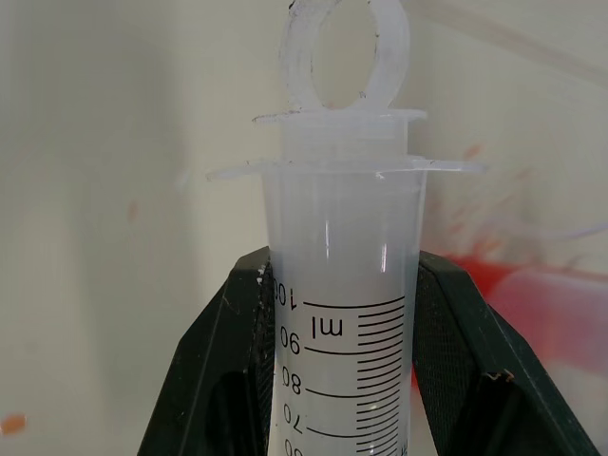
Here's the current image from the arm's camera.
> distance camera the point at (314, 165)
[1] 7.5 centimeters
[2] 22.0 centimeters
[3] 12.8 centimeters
[1]
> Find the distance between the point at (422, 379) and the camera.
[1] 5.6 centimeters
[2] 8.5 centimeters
[2]
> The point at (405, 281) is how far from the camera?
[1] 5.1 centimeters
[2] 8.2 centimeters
[2]
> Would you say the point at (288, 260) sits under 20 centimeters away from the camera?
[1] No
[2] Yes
[2]
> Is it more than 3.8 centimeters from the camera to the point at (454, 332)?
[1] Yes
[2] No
[1]
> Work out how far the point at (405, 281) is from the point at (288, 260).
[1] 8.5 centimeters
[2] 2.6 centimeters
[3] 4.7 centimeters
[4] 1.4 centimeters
[2]
